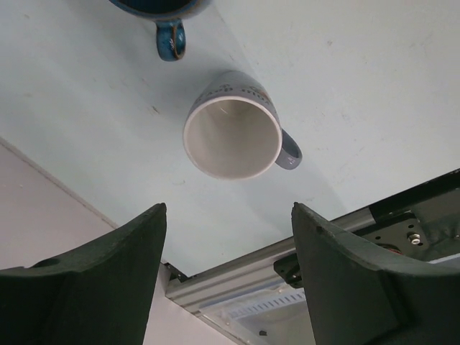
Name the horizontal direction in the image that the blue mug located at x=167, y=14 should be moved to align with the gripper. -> Right.
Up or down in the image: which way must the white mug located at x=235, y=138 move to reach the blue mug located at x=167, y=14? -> Up.
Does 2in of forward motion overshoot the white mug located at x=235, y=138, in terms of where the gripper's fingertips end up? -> No.
